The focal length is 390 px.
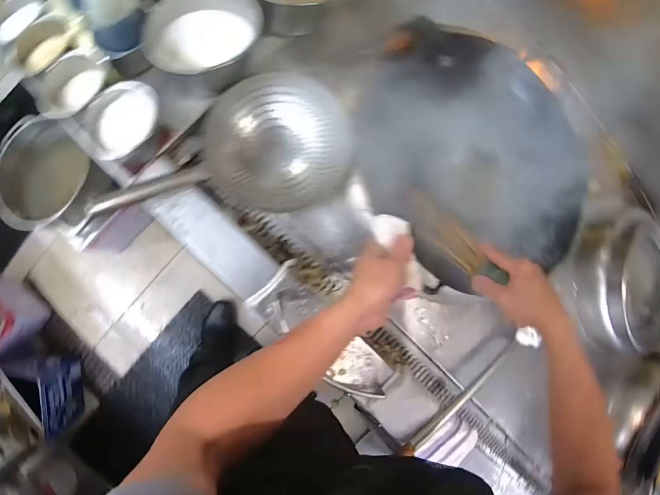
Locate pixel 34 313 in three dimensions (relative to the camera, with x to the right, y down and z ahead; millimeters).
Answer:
(-1109, 247, 1157)

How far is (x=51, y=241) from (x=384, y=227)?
1329 mm

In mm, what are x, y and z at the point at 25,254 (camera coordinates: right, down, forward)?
(-1161, 21, 1174)

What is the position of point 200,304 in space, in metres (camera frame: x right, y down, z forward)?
(-0.463, 0.206, 1.346)

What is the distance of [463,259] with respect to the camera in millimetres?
570

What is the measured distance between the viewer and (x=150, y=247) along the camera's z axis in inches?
53.88

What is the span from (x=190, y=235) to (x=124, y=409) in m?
1.050

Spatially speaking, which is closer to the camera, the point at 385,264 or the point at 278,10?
the point at 385,264

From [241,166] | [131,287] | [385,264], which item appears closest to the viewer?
[385,264]

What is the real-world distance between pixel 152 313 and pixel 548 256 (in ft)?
4.174

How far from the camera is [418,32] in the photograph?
0.618 metres

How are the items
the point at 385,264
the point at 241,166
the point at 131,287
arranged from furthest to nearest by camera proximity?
the point at 131,287 → the point at 241,166 → the point at 385,264

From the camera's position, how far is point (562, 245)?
622 mm

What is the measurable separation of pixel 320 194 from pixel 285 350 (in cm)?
32.3

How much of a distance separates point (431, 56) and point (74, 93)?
0.610 metres

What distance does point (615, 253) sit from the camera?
73.4 centimetres

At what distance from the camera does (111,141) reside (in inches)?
19.70

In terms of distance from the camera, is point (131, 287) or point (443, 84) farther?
point (131, 287)

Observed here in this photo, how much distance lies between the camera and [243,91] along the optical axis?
620mm

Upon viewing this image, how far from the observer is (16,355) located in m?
0.980

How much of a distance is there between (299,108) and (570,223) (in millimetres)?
529

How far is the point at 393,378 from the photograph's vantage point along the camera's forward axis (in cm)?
65.1
